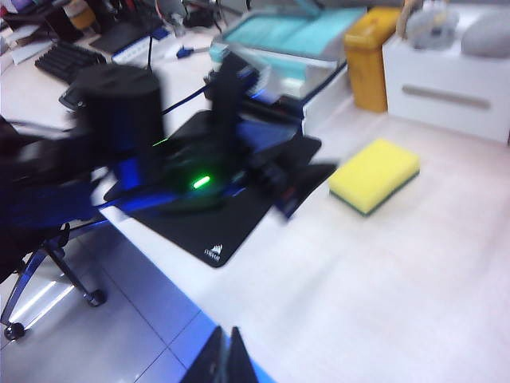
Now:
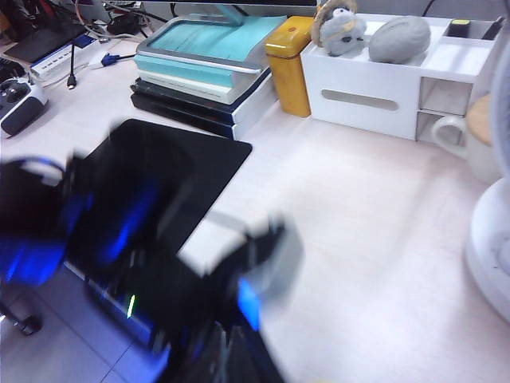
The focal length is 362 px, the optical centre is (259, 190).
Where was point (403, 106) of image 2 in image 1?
[497, 105]
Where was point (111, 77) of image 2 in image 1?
[185, 70]
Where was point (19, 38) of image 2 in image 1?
[103, 31]
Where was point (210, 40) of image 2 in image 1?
[285, 33]
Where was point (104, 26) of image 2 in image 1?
[180, 20]
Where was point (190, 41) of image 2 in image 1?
[265, 35]
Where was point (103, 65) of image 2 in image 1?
[178, 58]
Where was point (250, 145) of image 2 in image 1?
[320, 140]
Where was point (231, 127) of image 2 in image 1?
[301, 120]
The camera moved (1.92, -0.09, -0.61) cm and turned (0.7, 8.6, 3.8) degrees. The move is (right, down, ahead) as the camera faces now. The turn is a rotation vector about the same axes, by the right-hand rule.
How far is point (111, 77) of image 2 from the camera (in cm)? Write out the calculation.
In image 1: (185, 70)
Lens distortion: small
Without the rotation = (185, 70) rotated by (-0.7, -8.6, -3.8) degrees = (118, 77)
Parallax in x = 118 - 111 = 7 px, too small to triangulate
Depth by eye: about 92.1 cm
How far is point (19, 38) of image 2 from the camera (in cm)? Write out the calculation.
In image 1: (103, 31)
Lens distortion: small
Without the rotation = (103, 31) rotated by (-0.7, -8.6, -3.8) degrees = (23, 37)
Parallax in x = 23 - 19 = 4 px, too small to triangulate
Depth by eye: about 123.0 cm
